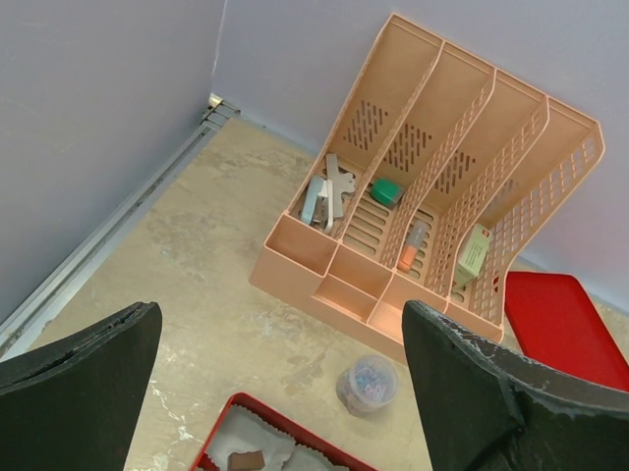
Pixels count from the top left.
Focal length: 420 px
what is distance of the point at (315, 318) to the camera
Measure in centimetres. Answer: The camera is 57.0 cm from the point at (315, 318).
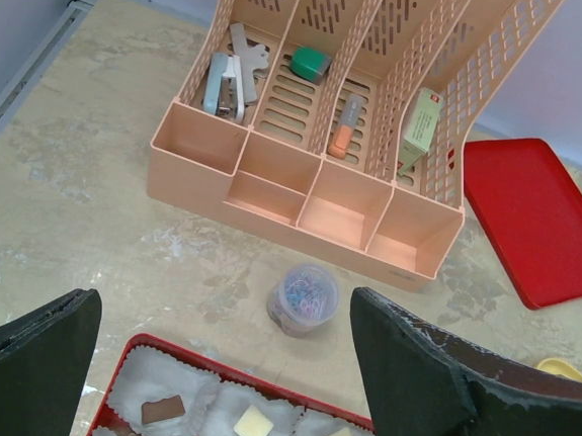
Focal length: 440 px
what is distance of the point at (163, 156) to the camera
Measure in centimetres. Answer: The camera is 40.5 cm from the point at (163, 156).
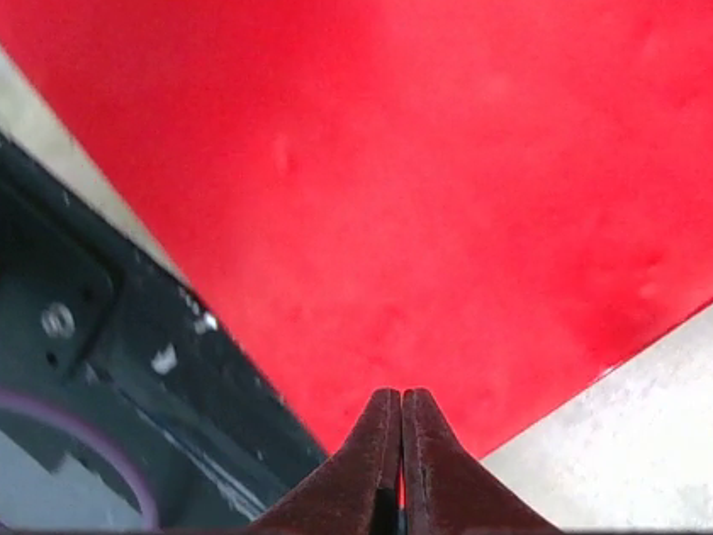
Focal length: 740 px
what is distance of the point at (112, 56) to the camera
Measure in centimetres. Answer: The camera is 22.9 cm from the point at (112, 56).
